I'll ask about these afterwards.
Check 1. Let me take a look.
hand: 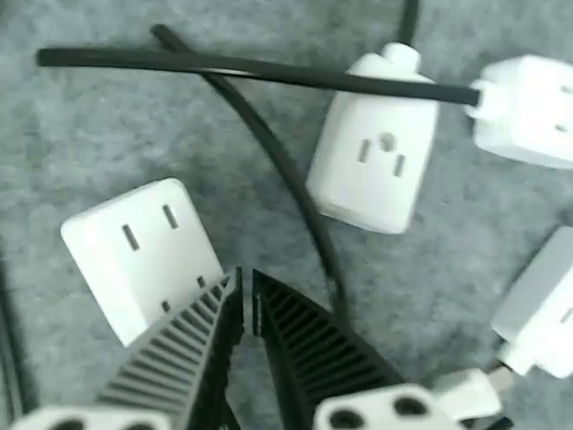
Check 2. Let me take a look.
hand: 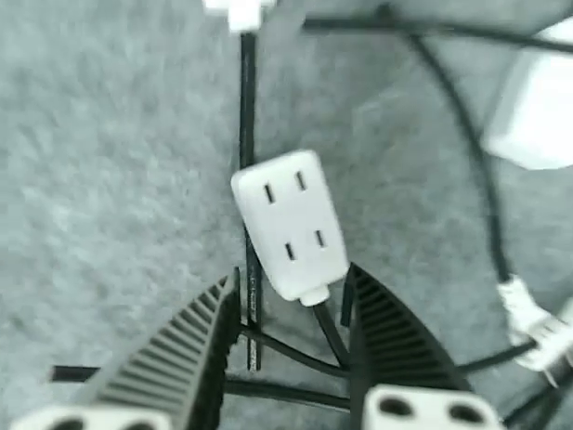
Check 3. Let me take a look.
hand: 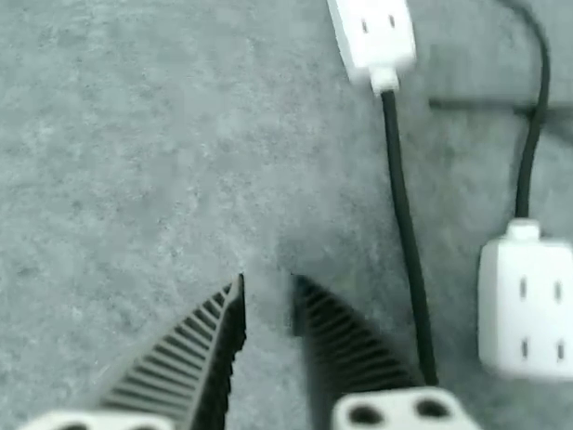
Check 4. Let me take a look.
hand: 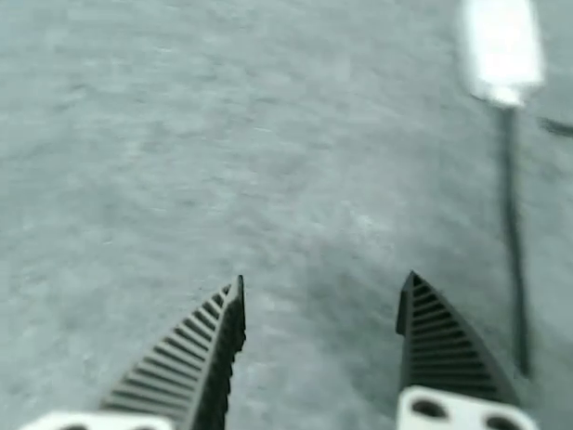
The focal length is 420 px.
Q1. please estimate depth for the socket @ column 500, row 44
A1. The camera is separated from the socket @ column 500, row 44 by 0.184 m.

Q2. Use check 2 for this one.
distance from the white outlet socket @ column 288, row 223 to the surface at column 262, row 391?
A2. The real-world distance between the white outlet socket @ column 288, row 223 and the surface at column 262, row 391 is approximately 0.072 m.

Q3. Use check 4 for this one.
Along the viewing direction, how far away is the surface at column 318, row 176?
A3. The z-distance from the camera to the surface at column 318, row 176 is 0.173 m.

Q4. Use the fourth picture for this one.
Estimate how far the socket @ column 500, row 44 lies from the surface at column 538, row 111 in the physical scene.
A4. The direct distance between the surface at column 538, row 111 and the socket @ column 500, row 44 works out to 0.034 m.

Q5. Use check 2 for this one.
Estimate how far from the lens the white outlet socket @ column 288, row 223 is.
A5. The distance between the camera and the white outlet socket @ column 288, row 223 comes out to 0.140 m.

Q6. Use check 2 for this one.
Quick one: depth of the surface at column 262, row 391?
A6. Along the camera's viewing axis, the surface at column 262, row 391 is 0.165 m out.

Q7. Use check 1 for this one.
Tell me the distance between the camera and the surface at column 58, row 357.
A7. The surface at column 58, row 357 lies at roughly 0.150 m from the camera.

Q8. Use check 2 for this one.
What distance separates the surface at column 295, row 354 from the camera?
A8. From the look of it, the surface at column 295, row 354 is 0.162 m from the camera.

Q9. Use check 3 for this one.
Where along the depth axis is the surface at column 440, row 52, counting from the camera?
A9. The depth of the surface at column 440, row 52 is 0.151 m.

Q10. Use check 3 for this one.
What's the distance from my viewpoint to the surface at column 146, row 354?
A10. Measured from the camera, the surface at column 146, row 354 is 0.091 m away.

